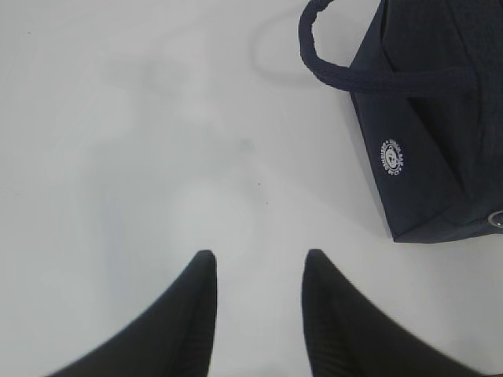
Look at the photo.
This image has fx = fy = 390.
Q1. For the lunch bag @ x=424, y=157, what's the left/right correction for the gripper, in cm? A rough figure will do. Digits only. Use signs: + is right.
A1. +14

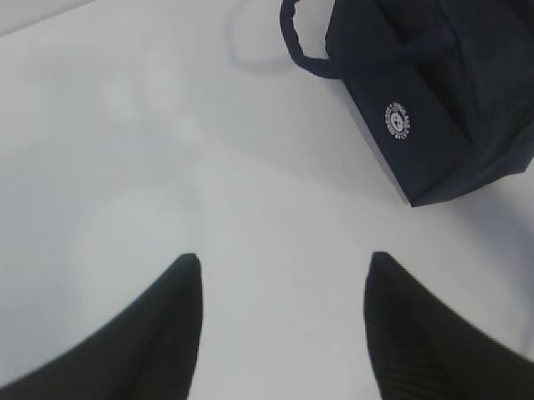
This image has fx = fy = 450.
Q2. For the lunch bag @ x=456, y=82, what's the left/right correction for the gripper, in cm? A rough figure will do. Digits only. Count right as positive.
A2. +12

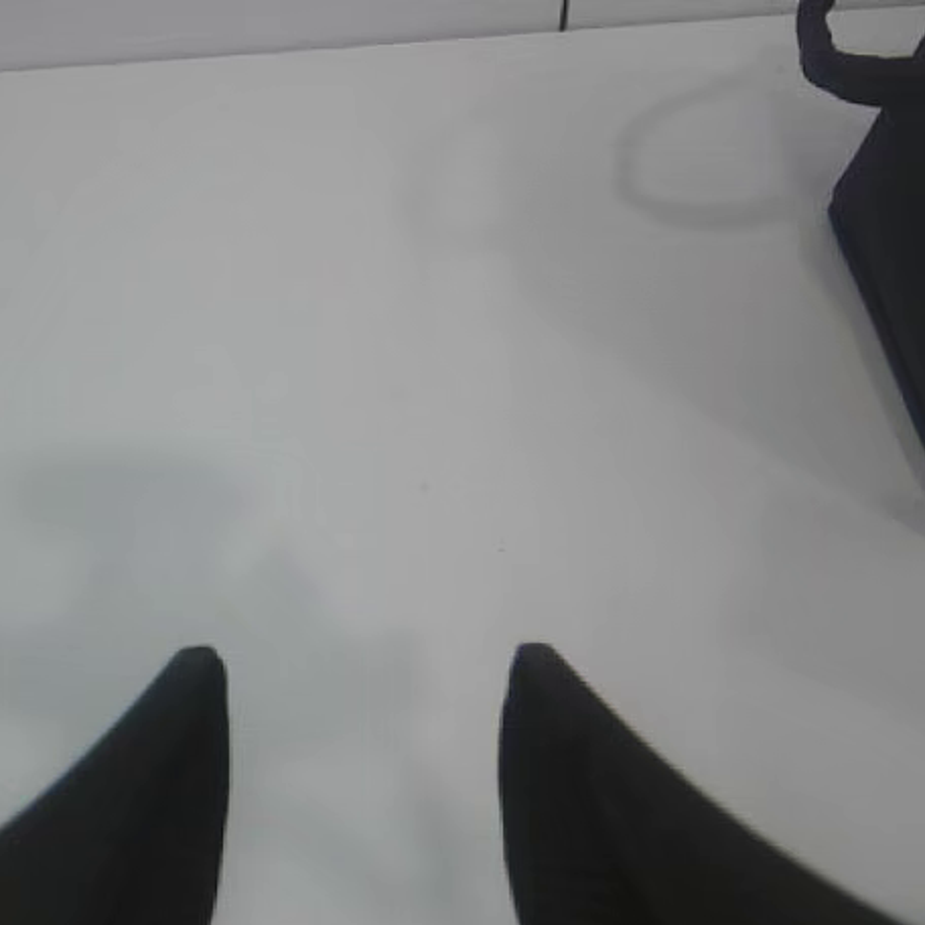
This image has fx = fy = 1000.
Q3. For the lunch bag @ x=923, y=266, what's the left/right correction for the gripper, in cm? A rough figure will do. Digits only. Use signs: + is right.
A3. +25

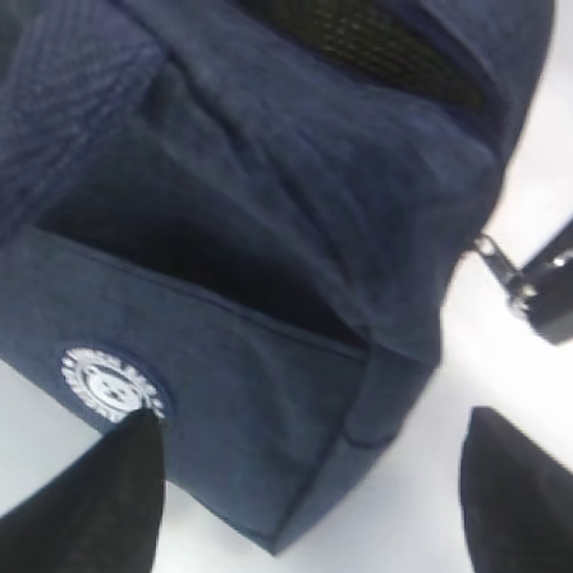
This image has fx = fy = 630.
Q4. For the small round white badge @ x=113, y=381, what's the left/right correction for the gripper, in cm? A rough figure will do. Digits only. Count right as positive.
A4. -6

